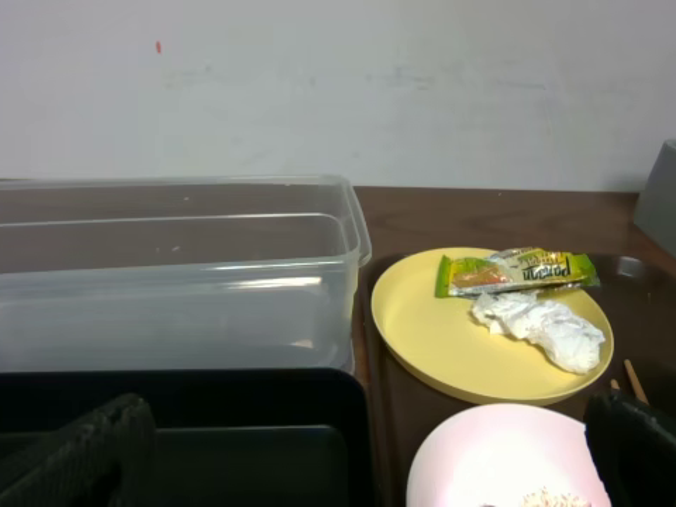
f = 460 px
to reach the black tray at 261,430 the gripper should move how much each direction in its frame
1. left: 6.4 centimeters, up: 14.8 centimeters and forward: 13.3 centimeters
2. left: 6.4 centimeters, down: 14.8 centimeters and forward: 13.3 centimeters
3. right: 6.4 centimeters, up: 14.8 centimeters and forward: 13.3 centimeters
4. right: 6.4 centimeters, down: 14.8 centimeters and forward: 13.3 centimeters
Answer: 2.
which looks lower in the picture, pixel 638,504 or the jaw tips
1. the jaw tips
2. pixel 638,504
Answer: 2.
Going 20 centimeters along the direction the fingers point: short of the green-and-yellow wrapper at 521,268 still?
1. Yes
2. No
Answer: 1.
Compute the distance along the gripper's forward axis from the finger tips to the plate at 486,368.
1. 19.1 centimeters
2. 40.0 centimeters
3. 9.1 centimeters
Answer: 1.
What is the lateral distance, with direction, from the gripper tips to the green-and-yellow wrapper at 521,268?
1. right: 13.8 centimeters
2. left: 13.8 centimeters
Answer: 1.
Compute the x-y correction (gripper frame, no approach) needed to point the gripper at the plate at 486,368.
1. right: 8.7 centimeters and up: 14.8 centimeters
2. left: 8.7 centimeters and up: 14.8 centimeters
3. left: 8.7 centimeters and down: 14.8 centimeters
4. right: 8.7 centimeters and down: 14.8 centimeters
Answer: 4.
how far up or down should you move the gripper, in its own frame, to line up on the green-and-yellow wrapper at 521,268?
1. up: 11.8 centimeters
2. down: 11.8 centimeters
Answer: 2.
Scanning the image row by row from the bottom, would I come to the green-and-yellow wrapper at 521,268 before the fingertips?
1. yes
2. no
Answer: 2.
